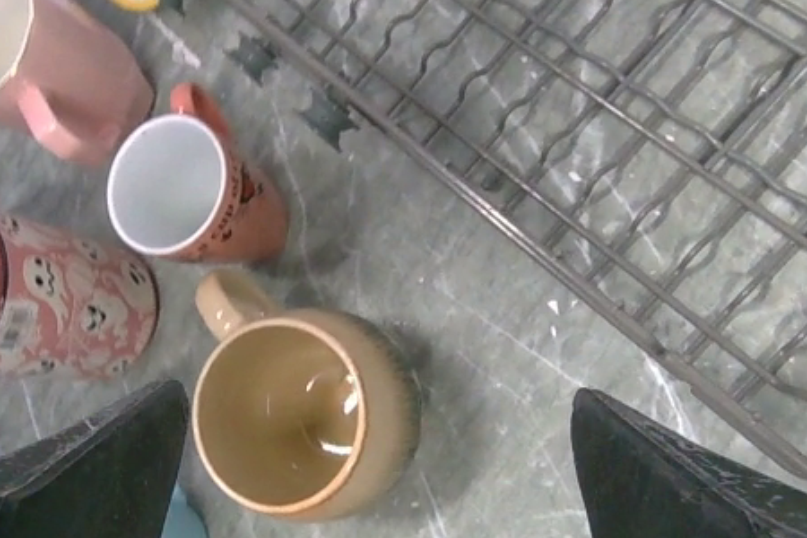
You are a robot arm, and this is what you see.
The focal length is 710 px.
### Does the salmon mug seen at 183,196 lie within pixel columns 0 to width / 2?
yes

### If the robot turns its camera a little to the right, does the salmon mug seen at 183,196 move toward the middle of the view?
no

